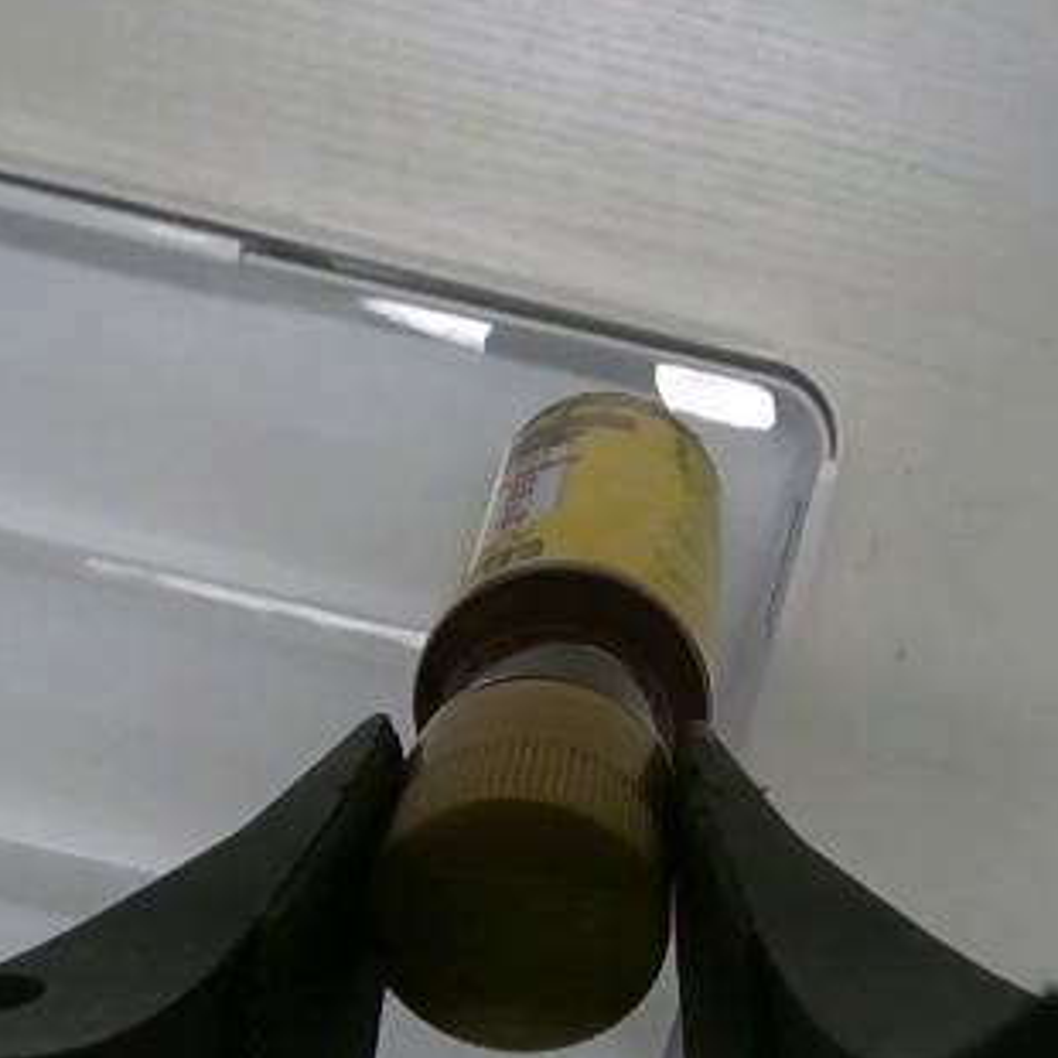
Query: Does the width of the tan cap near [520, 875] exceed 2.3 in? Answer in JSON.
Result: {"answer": false}
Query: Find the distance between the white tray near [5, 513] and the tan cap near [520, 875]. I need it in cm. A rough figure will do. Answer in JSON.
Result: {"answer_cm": 25}
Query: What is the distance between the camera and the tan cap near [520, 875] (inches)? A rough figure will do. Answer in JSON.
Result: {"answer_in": 5}
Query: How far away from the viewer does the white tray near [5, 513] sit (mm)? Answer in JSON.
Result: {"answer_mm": 325}
